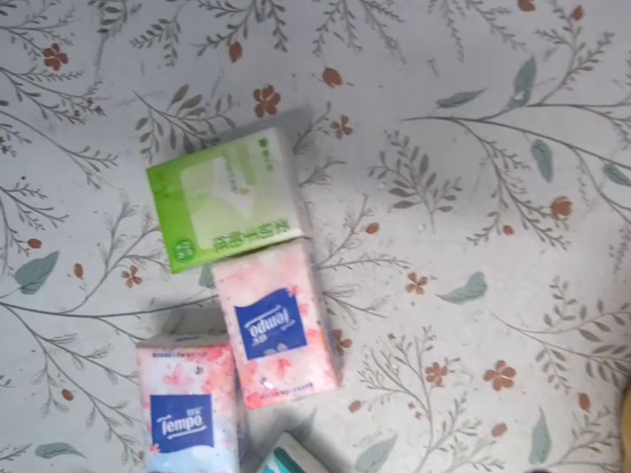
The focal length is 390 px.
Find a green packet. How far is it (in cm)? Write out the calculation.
Pixel: (224, 192)
Edge pixels: (159, 218), (295, 180)
Size in pixels = sqrt((295 - 159)^2 + (218 - 180)^2) = 141 px
Actual size ≈ 7.3 cm
Distance = focal length * actual size / size in pixels = 390 * 7.3 / 141 = 20.2 cm
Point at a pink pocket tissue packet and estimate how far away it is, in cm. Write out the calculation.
Pixel: (267, 287)
Edge pixels: (230, 336), (324, 312)
Size in pixels = sqrt((324 - 230)^2 + (336 - 312)^2) = 97 px
Actual size ≈ 5.0 cm
Distance = focal length * actual size / size in pixels = 390 * 5.0 / 97 = 20.1 cm
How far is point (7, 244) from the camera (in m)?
0.24
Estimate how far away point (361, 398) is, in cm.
22.8
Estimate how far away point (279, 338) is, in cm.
19.9
